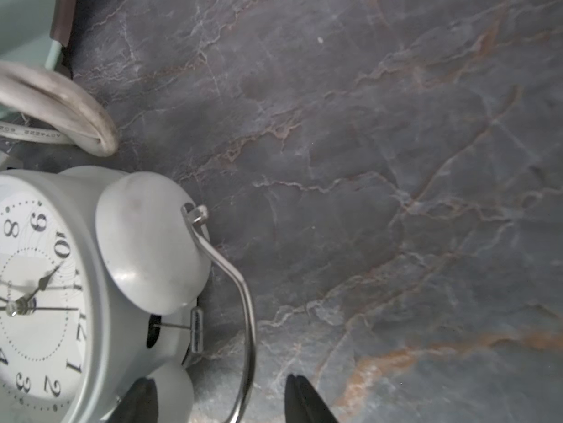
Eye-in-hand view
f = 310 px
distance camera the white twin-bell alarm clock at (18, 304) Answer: The distance between the lens and the white twin-bell alarm clock at (18, 304) is 4.3 in.
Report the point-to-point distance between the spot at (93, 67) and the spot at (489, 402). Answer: Between the spot at (93, 67) and the spot at (489, 402), the distance is 8.5 in.
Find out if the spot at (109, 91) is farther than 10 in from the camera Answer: no
